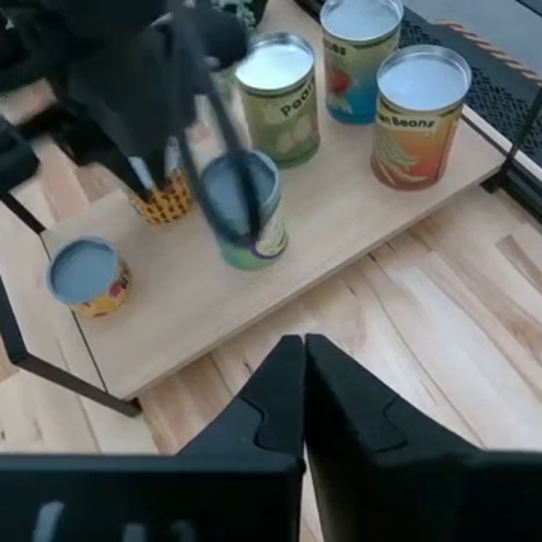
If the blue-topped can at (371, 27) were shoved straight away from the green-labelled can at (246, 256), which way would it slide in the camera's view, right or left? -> Right
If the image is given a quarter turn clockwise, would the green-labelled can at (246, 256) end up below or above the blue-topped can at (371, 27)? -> Above
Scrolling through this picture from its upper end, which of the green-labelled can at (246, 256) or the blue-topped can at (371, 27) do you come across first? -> The blue-topped can
